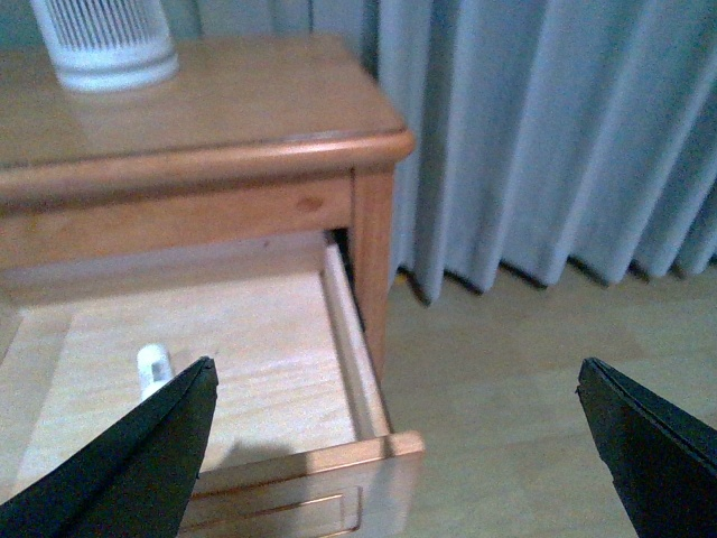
<question>If I'm looking through this camera, how far away is the point at x=508, y=116?
[1] 739 millimetres [2] 1298 millimetres</question>
<answer>1</answer>
<question>If you measured straight from the point at x=91, y=207 to the point at x=508, y=116 with a ruler, what would you get?
[1] 1767 millimetres [2] 636 millimetres [3] 1060 millimetres [4] 2946 millimetres</question>
<answer>2</answer>
<question>Which is closer to where the photo was taken from, the point at x=126, y=353 or the point at x=362, y=478?
[1] the point at x=126, y=353 [2] the point at x=362, y=478</question>
<answer>2</answer>
<question>How far away does the point at x=7, y=242 sit from the point where this was shot?
[1] 602 millimetres [2] 366 millimetres</question>
<answer>2</answer>
<question>Which object, the point at x=662, y=128 or the point at x=253, y=119, has more distance to the camera?
[1] the point at x=662, y=128 [2] the point at x=253, y=119</question>
<answer>1</answer>
<question>Give me the range from the camera to the point at x=91, y=207.
[1] 76 millimetres [2] 35 millimetres [3] 361 millimetres [4] 165 millimetres</question>
<answer>3</answer>
